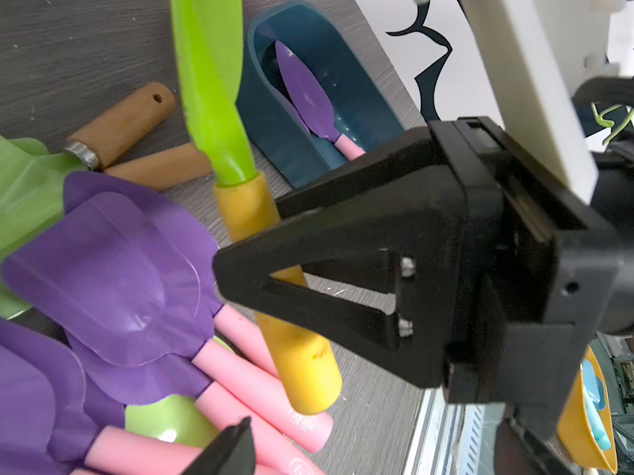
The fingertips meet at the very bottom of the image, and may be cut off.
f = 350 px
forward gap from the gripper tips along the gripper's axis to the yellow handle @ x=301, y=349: 3.7 cm
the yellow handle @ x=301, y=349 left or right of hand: left
